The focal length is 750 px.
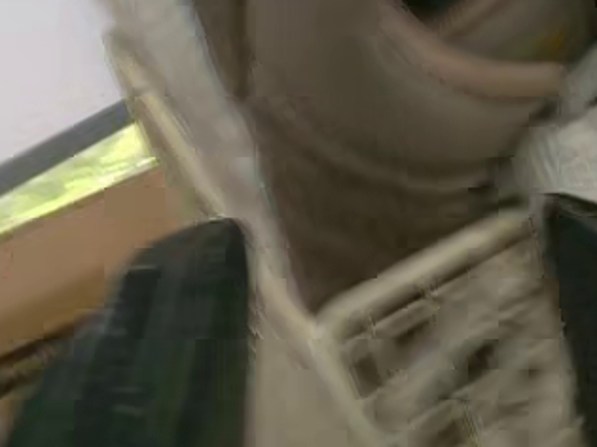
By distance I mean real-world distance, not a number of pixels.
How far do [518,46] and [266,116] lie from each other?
0.137ft

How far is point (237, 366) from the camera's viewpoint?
77 mm

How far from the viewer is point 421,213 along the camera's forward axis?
13.2 centimetres

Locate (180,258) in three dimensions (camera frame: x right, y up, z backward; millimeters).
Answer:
(-12, -4, -79)

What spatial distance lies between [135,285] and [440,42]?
0.192ft

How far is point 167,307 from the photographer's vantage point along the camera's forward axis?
0.071 metres

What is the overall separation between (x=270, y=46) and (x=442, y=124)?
2.9 cm

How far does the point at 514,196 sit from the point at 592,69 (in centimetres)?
2.5

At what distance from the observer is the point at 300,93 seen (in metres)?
0.112

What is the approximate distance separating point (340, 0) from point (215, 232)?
0.116ft

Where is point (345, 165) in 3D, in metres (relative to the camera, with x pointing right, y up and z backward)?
(0.008, 0.010, -0.122)

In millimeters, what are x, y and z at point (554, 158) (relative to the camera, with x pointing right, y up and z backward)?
(42, 11, -121)

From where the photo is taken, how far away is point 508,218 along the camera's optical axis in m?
0.127

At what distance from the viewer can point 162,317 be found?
0.069m

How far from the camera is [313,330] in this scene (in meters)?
0.128

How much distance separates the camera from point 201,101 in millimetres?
124

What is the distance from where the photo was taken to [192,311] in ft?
0.231
